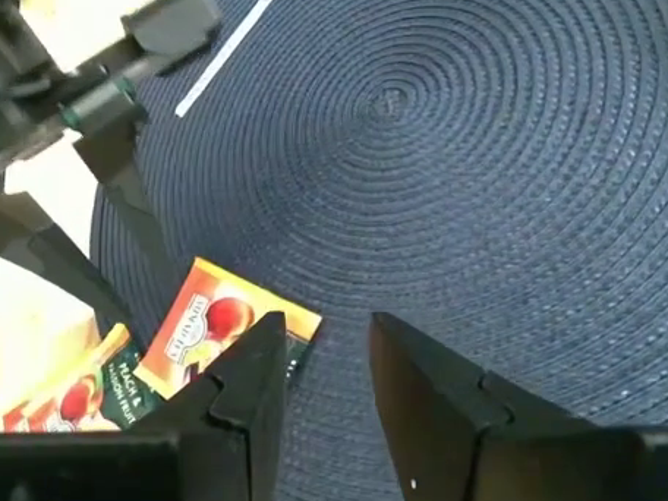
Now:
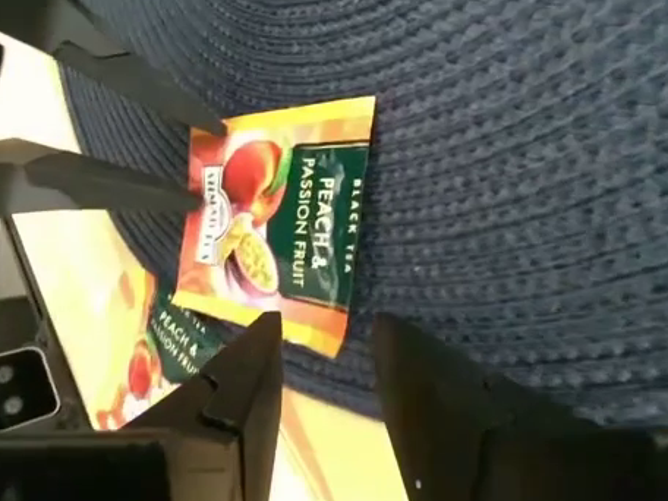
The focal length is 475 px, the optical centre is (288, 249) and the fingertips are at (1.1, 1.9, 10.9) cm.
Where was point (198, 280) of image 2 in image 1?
[160, 366]
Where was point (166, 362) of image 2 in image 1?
[108, 401]
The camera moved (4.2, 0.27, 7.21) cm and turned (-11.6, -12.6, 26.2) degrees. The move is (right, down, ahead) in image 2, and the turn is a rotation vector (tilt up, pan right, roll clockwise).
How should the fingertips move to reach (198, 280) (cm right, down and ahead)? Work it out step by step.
Same point in image 1: (160, 366)
Lens distortion: small
Corrected for the turn = (160, 366) rotated by (11.6, 12.6, -26.2) degrees = (306, 288)
Shift in x = 306 − 198 = 108 px
Pixels from centre = 306 − 288 = 18 px
Depth = (focal length × move right − pixels from centre × move ahead) / shift = (475 × 4.2 − 18 × 7.21) / 108 = (1995 − 129.78) / 108 = 1865.22 / 108 = 17.3 cm
Right of the camera = (x − centre x) × depth / focal length = (198 − 288) × 17.3 / 475 = -3.3 cm
Down from the camera = (y − centre y) × depth / focal length = (280 − 249) × 17.3 / 475 = 1.1 cm
Offset = (right, down, depth) − fingertips = (-3.3, 1.1, 17.3) − (1.1, 1.9, 10.9) = (-4.4, -0.8, 6.4) cm
Between the fingers? no
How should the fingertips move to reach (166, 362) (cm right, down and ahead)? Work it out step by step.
Same point in image 1: (108, 401)
Lens distortion: small
Corrected for the turn = (108, 401) rotated by (11.6, 12.6, -26.2) degrees = (279, 334)
Shift in x = 279 − 166 = 113 px
Pixels from centre = 279 − 288 = -9 px
Depth = (focal length × move right − pixels from centre × move ahead) / shift = (475 × 4.2 − (-9) × 7.21) / 113 = (1995 − (-64.89)) / 113 = 2059.89 / 113 = 18.2 cm
Right of the camera = (x − centre x) × depth / focal length = (166 − 288) × 18.2 / 475 = -4.7 cm
Down from the camera = (y − centre y) × depth / focal length = (362 − 249) × 18.2 / 475 = 4.3 cm
Offset = (right, down, depth) − fingertips = (-4.7, 4.3, 18.2) − (1.1, 1.9, 10.9) = (-5.8, 2.4, 7.3) cm
Between the fingers? no
